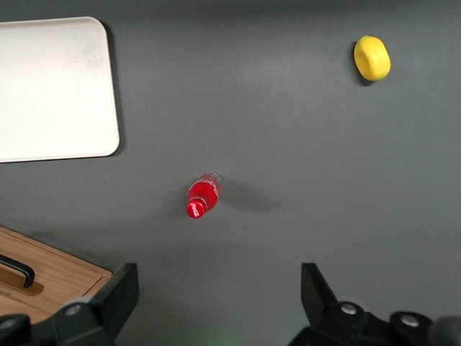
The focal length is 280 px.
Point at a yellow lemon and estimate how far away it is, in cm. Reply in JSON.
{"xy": [372, 58], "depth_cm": 49.2}
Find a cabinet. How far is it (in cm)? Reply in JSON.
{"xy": [50, 277], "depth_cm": 53.5}
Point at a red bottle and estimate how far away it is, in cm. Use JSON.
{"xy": [202, 196], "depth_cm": 43.3}
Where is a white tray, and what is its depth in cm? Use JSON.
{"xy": [54, 86], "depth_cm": 55.3}
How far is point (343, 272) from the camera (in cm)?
61.5
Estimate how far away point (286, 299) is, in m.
0.626
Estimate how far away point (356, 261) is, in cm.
61.2
